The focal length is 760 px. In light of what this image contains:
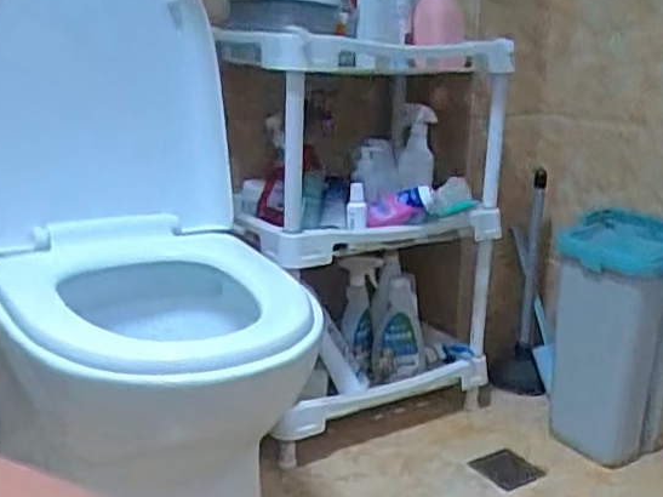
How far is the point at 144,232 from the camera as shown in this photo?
1.029 meters

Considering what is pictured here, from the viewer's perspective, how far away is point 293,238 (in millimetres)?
1160

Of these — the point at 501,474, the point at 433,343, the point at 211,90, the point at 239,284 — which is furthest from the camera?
the point at 433,343

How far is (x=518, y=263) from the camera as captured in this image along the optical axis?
160.2 centimetres

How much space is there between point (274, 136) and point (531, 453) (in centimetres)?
71.3

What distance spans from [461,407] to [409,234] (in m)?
0.393

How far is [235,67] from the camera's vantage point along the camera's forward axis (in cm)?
122.4

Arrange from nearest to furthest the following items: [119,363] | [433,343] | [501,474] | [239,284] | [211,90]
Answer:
[119,363]
[239,284]
[211,90]
[501,474]
[433,343]

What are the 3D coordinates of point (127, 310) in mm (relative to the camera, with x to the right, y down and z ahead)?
(-288, 88, 1085)

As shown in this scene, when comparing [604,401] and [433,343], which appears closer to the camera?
[604,401]

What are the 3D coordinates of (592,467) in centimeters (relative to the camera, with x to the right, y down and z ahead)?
(45.5, 38.2, 130.5)

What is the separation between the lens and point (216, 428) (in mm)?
844

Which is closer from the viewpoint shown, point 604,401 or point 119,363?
point 119,363

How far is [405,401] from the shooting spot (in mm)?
1392

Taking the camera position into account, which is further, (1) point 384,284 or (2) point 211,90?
(1) point 384,284

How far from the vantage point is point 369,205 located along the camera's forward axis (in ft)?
3.969

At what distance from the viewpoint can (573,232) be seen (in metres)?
1.373

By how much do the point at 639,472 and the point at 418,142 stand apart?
68.5cm

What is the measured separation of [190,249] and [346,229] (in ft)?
0.953

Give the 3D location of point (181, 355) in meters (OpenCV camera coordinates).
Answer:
(-0.140, 0.100, 0.712)

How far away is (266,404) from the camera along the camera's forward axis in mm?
793

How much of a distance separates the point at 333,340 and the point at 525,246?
53.4cm

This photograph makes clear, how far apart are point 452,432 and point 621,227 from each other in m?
0.483
